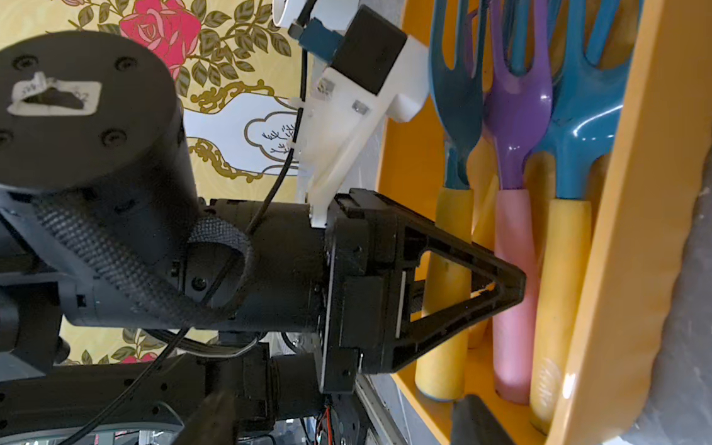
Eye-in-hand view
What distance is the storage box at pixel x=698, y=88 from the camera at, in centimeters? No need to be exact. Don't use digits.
Fifteen centimetres
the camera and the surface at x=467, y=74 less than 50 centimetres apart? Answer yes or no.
Yes
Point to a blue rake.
x=459, y=68
